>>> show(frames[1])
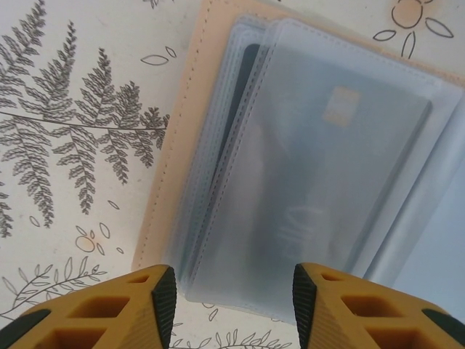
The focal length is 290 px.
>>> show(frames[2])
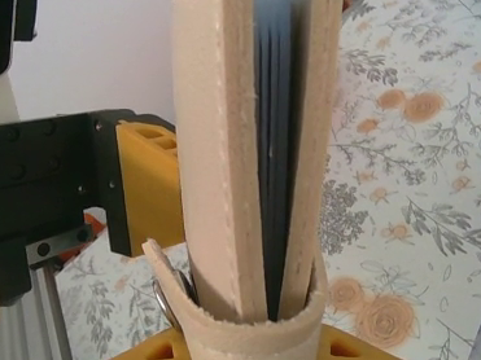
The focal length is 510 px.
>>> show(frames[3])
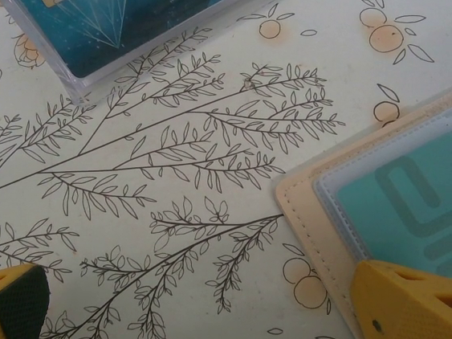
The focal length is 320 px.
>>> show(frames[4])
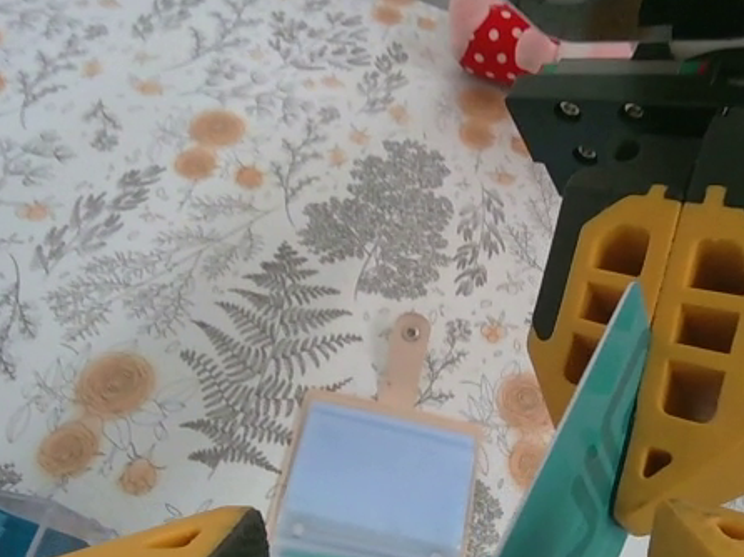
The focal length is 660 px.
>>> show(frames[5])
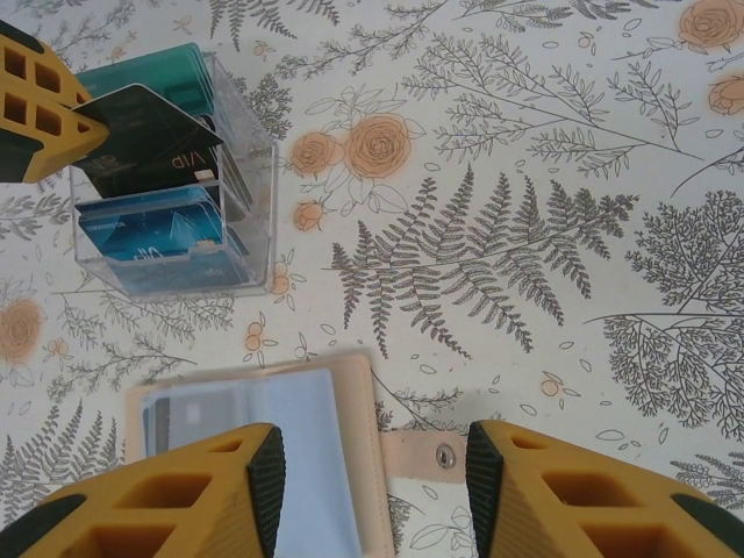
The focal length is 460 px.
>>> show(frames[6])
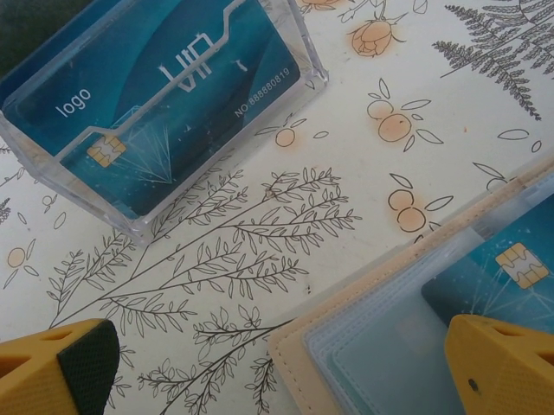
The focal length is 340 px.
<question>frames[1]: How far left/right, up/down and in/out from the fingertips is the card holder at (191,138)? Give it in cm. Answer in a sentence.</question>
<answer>It's 1.6 cm to the left, 3.7 cm up and 3.0 cm forward.</answer>
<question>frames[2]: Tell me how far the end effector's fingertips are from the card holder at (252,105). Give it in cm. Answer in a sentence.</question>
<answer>The fingertips are 5.5 cm from the card holder at (252,105).</answer>
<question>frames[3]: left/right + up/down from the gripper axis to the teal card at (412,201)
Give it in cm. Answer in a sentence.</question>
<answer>I'd say 6.6 cm to the right and 1.9 cm up.</answer>
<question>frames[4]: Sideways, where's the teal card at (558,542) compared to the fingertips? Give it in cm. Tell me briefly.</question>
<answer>1.7 cm to the right or so.</answer>
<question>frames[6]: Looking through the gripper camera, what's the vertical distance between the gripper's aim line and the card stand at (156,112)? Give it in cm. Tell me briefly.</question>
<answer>Should be 5.0 cm up.</answer>
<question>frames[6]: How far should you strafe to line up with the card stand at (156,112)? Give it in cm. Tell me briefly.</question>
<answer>4.5 cm to the left, approximately.</answer>
